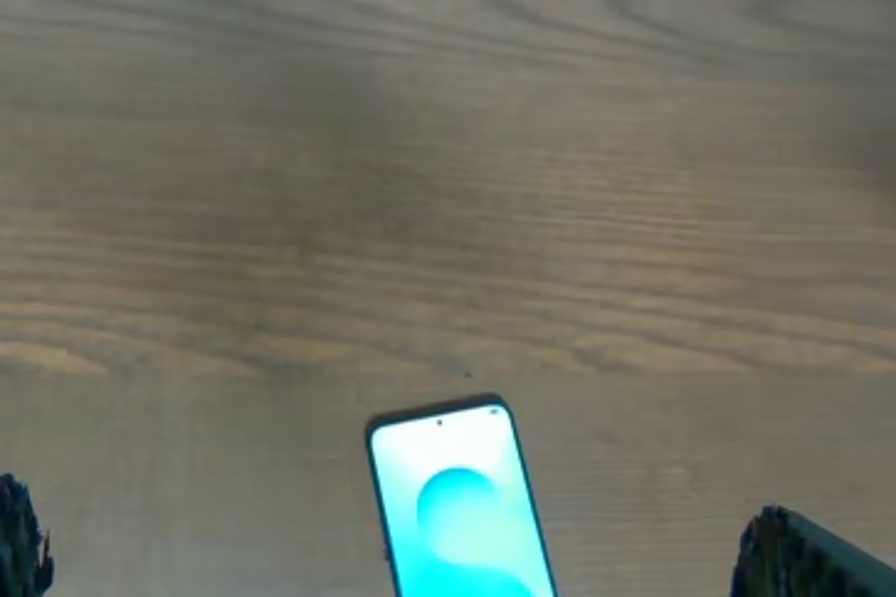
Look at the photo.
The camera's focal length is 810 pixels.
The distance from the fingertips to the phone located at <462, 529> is thirty-one centimetres.
